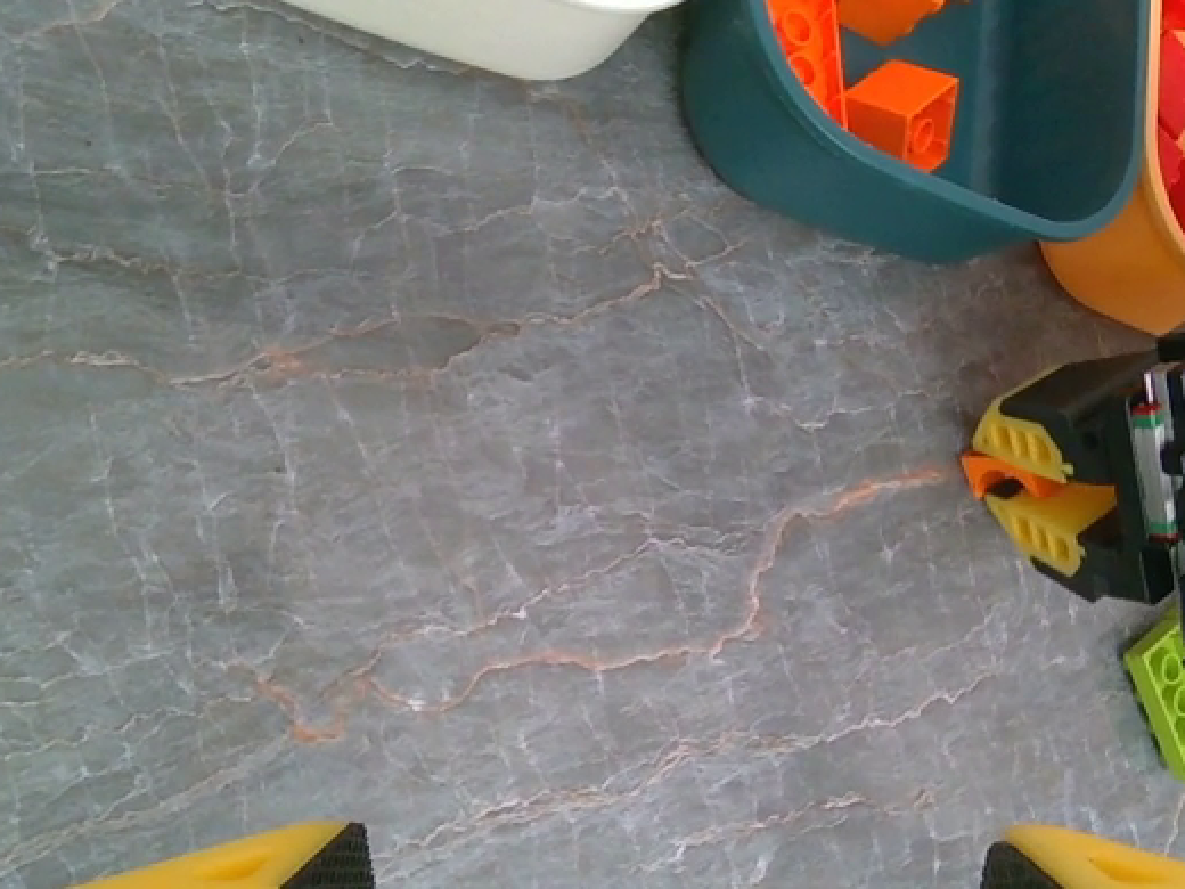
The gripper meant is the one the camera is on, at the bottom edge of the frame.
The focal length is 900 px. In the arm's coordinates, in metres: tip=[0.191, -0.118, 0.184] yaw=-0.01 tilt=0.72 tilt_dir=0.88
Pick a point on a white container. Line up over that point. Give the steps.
White container: pixel (536, 33)
Where the gripper would land: (379, 709)
Error right in the picture: about 0.031 m
Error up in the picture: about 0.183 m
Picture right, in the arm's axes = (cos(yaw), sin(yaw)) = (cos(-0.01), sin(-0.01)) = (1.000, -0.010)
Picture up, in the arm's axes = (-sin(yaw), cos(yaw)) = (0.010, 1.000)
Move = error right * picture right + error up * picture up = 0.031 * (1.000, -0.010) + 0.183 * (0.010, 1.000) = (0.033, 0.183) m
Target = tip + move = (0.191, -0.118) + (0.033, 0.183) = (0.224, 0.065) m
Distance to move = sqrt(0.033^2 + 0.183^2) = 0.186 m
Lined up before the move (within 0.02 m)? 0.186 >= 0.02, so no
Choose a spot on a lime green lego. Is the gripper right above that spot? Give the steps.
Lime green lego: pixel (1174, 694)
Where the gripper would land: (379, 709)
Error right in the picture: about 0.327 m
Error up in the picture: about -0.013 m
Picture right, in the arm's axes = (cos(yaw), sin(yaw)) = (cos(-0.01), sin(-0.01)) = (1.000, -0.010)
Picture up, in the arm's axes = (-sin(yaw), cos(yaw)) = (0.010, 1.000)
Move = error right * picture right + error up * picture up = 0.327 * (1.000, -0.010) + (-0.013) * (0.010, 1.000) = (0.327, -0.016) m
Target = tip + move = (0.191, -0.118) + (0.327, -0.016) = (0.518, -0.134) m
Distance to move = sqrt(0.327^2 + (-0.016)^2) = 0.327 m
Lined up (within 0.02 m)? 0.327 >= 0.02, so no
